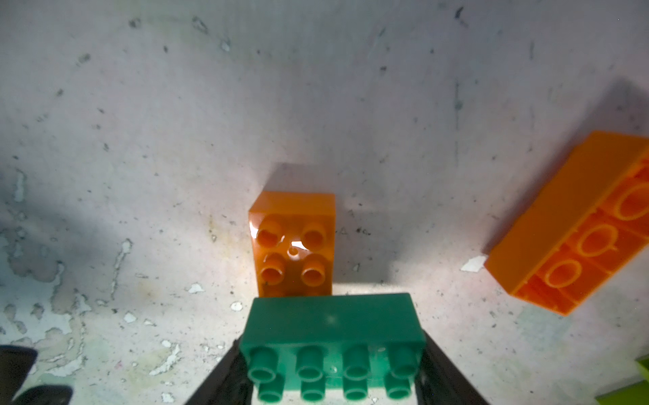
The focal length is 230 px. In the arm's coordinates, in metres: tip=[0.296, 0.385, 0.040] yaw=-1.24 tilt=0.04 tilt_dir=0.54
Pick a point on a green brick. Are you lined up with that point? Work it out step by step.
Green brick: pixel (334, 322)
Where the gripper would land: (329, 339)
Offset right in the picture ~ 0.002 m
Offset up in the picture ~ 0.019 m
Picture right, in the arm's axes = (cos(yaw), sin(yaw)) = (cos(-1.24), sin(-1.24)) = (0.325, -0.946)
Picture up, in the arm's axes = (-sin(yaw), cos(yaw)) = (0.946, 0.325)
Move = offset right * picture right + offset up * picture up = 0.002 * (0.325, -0.946) + 0.019 * (0.946, 0.325) = (0.019, 0.004) m
Target = tip + move = (0.296, 0.385) + (0.019, 0.004) = (0.315, 0.389) m
Distance to move = sqrt(0.019**2 + 0.004**2) = 0.019 m
Lined up (within 0.02 m)? 0.019 < 0.02, so yes
